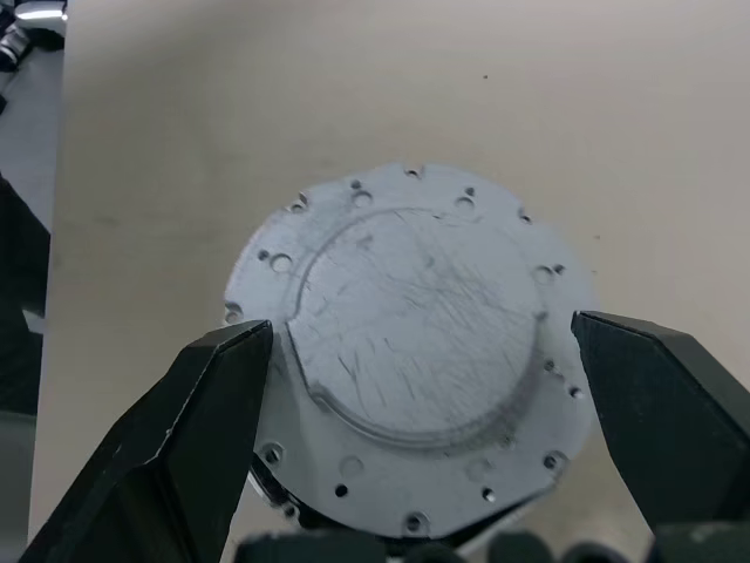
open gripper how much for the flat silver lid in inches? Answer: 2.6 inches
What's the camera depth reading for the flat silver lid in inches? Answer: 3.9 inches
